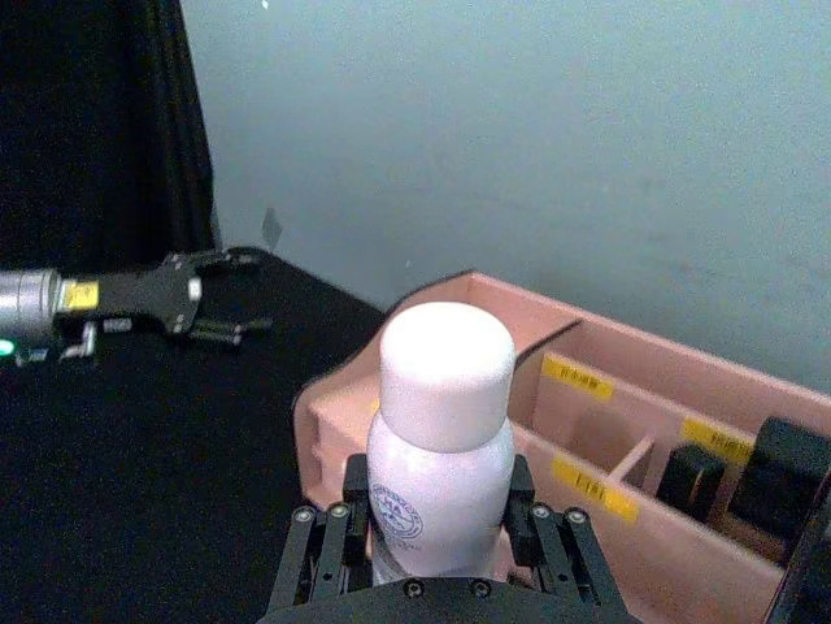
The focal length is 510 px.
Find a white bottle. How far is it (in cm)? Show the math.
Position in the image: (439, 447)
Opposite edges: (368, 442), (512, 443)
Size in the image = √((512 - 368)² + (443 - 442)²) = 144 px
Actual size ≈ 3.7 cm
Distance = focal length × actual size / size in the image = 510 × 3.7 / 144 = 13.1 cm
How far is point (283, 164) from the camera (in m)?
0.782
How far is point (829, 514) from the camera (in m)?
0.215
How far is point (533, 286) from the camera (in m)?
0.506
